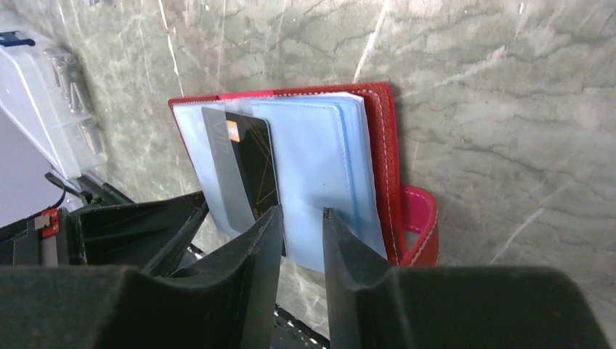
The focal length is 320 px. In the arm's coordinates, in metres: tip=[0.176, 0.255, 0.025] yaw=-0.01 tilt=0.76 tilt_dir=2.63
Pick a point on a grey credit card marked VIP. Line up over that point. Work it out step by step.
Grey credit card marked VIP: pixel (240, 218)
Going straight down, the gripper lands at: (307, 208)
Error right in the image ≈ -0.058 m
Error up in the image ≈ -0.035 m
Image right, in the arm's axes = (cos(yaw), sin(yaw)) = (cos(-0.01), sin(-0.01)) = (1.000, -0.010)
Image up, in the arm's axes = (-sin(yaw), cos(yaw)) = (0.010, 1.000)
Move = error right · image right + error up · image up = -0.058 · (1.000, -0.010) + (-0.035) · (0.010, 1.000) = (-0.058, -0.034) m
Target = tip + move = (0.176, 0.255) + (-0.058, -0.034) = (0.118, 0.221) m
Distance to move = √((-0.058)² + (-0.034)²) = 0.067 m
Lined up already (within 0.02 m)? 0.067 ≥ 0.02, so no
